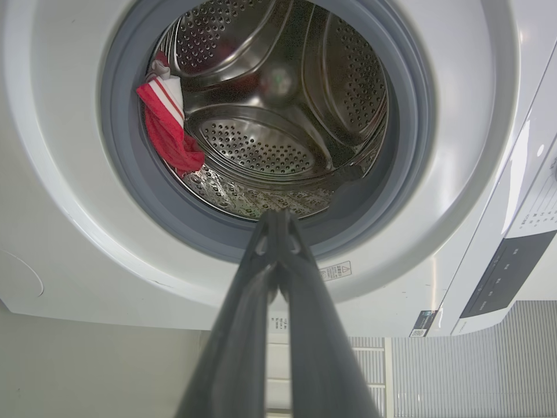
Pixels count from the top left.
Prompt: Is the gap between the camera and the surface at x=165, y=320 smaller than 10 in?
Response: No

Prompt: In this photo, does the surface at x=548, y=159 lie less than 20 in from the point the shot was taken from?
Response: Yes

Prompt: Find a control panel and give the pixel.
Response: x=506, y=273

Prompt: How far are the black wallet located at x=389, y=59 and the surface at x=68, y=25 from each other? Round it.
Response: Not in the image

